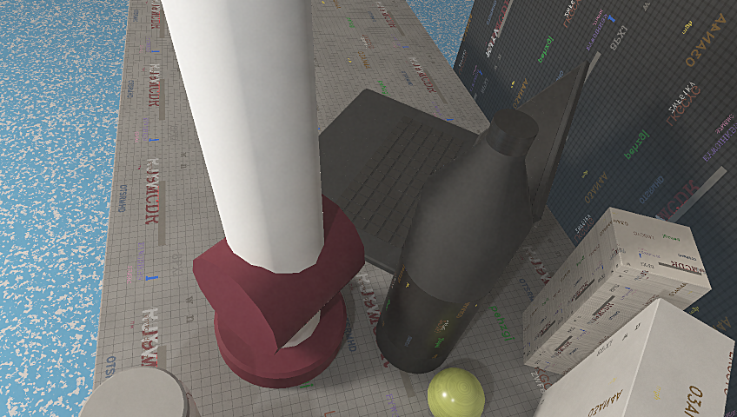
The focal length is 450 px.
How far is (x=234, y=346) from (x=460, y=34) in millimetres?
2305

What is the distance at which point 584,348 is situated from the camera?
0.472 meters

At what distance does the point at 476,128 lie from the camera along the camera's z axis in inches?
31.88

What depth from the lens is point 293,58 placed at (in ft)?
0.836

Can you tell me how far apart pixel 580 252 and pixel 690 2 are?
0.483 meters

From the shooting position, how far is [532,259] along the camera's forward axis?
62.8 cm

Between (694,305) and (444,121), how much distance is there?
493 millimetres

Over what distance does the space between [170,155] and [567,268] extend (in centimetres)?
54.5

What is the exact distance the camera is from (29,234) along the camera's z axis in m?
1.257

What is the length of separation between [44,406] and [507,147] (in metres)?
1.154

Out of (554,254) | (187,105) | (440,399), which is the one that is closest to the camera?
(440,399)

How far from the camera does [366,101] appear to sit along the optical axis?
79.5 centimetres

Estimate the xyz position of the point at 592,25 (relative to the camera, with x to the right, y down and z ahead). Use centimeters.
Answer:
(41.4, -33.9, 84.2)

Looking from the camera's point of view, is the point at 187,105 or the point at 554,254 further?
the point at 187,105

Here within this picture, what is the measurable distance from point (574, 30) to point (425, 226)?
0.740m

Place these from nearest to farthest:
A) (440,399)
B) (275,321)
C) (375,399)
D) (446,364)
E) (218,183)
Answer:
(218,183)
(275,321)
(440,399)
(375,399)
(446,364)

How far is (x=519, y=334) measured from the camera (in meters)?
0.548

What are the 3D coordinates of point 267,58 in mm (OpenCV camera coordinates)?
(-54, -80, 244)

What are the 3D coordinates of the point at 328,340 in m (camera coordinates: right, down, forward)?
(-0.041, 0.137, 0.472)

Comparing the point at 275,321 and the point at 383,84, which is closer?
the point at 275,321

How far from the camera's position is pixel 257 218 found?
0.321 m

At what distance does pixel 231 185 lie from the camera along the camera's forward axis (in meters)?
0.303

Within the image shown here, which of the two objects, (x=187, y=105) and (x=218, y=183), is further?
(x=187, y=105)
